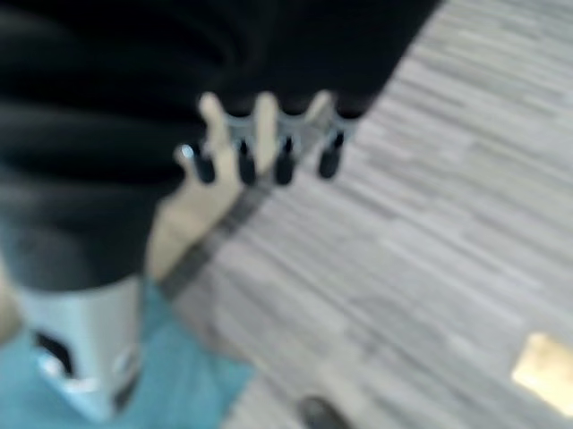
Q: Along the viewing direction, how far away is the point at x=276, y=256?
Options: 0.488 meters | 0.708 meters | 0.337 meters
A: 0.708 meters
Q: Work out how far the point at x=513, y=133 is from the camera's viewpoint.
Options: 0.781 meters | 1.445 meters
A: 0.781 meters
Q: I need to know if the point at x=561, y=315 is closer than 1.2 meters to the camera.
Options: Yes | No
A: Yes
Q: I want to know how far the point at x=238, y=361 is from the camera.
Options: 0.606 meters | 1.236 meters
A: 0.606 meters
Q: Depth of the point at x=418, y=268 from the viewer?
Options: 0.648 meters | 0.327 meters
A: 0.648 meters
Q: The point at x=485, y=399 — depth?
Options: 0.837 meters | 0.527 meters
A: 0.527 meters
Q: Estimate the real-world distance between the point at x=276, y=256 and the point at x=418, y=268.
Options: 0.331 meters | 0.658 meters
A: 0.331 meters
